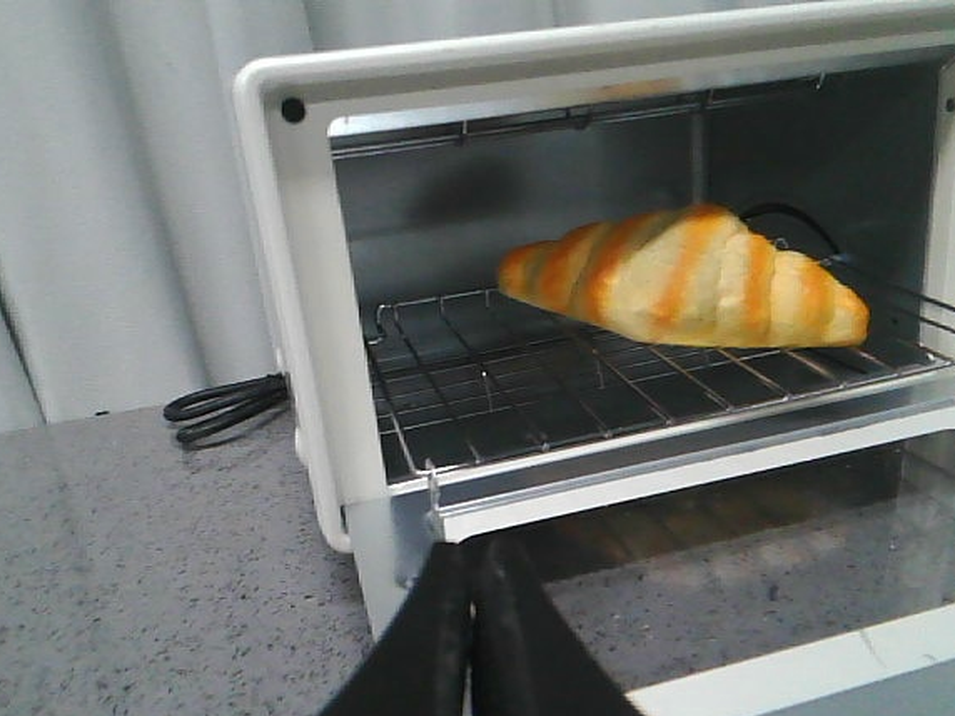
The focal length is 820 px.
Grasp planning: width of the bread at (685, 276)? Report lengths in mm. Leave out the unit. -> 56
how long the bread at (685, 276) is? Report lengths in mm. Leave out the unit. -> 139
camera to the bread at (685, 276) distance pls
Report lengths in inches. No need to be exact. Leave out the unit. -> 13
